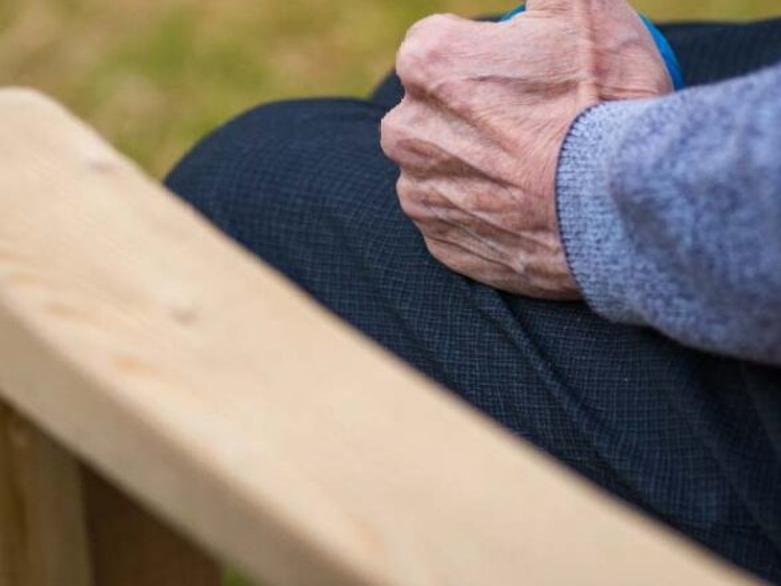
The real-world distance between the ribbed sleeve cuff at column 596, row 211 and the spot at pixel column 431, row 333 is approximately 91 mm.
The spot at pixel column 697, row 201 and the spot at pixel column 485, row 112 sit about 132 mm from each other.
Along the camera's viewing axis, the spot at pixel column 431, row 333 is 1002 mm out.
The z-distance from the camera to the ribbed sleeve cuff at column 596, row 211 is 961 mm.
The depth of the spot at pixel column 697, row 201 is 901 mm.
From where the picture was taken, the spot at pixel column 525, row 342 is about 990 mm away.
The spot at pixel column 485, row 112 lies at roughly 1007 mm from the camera.
